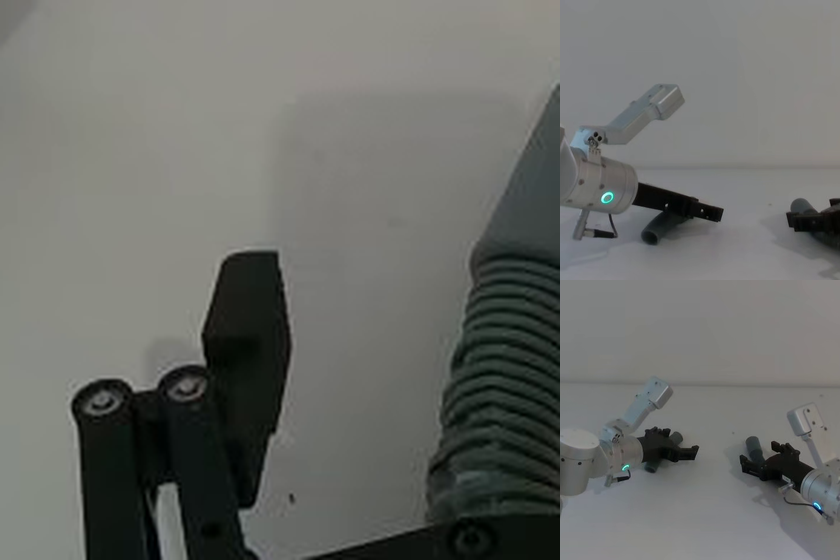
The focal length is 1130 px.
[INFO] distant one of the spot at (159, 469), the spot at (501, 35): spot at (501, 35)
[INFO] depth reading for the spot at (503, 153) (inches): 8.6
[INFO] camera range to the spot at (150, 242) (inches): 8.6
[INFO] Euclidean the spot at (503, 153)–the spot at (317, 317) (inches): 1.9
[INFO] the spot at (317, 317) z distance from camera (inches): 8.3
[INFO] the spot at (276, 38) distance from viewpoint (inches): 9.3
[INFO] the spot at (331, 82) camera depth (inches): 9.0
